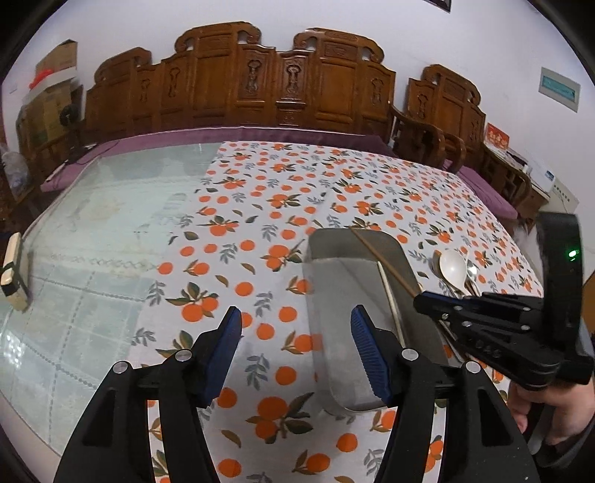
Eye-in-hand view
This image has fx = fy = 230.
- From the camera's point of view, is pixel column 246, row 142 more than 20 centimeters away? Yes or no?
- Yes
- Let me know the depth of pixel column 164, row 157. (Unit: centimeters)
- Approximately 52.6 centimeters
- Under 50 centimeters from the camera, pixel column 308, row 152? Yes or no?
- No
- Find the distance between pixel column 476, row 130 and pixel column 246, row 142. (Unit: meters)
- Approximately 1.612 meters
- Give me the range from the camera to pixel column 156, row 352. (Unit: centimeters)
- Approximately 19.6 centimeters
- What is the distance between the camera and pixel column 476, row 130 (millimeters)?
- Approximately 1083 millimeters
